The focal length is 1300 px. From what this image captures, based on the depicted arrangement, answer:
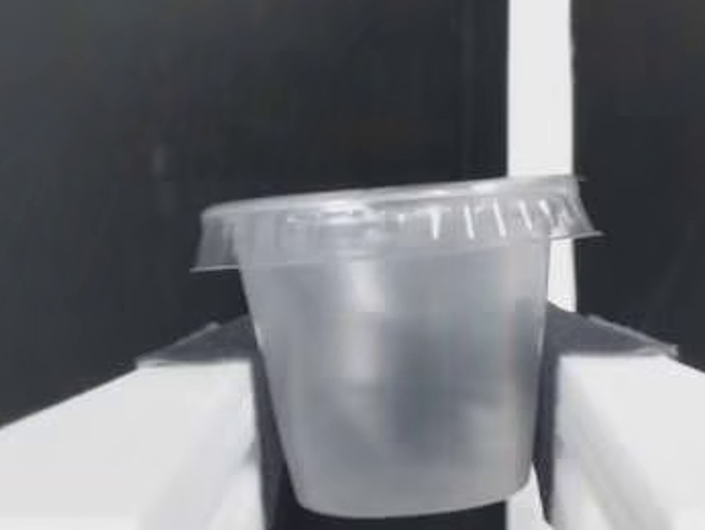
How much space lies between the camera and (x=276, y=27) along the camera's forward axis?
192 mm

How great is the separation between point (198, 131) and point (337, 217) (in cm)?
8.7

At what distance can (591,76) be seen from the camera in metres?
0.186

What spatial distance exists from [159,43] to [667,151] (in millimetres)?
75

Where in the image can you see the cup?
(394,351)

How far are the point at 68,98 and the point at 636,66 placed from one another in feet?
0.269

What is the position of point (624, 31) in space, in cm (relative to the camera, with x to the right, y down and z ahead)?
(4.0, -3.4, 18.8)

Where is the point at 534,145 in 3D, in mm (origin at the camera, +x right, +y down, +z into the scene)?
(26, -17, 182)

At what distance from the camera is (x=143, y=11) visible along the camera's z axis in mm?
194

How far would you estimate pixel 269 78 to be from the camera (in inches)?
7.44

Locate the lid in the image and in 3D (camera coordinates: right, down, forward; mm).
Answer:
(394,219), at (3, -4, 102)

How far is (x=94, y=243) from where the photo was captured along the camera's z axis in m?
0.181

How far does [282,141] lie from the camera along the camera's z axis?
0.185 m

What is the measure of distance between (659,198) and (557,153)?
0.051ft

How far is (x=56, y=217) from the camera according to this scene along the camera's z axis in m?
0.183

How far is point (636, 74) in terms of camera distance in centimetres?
18.6
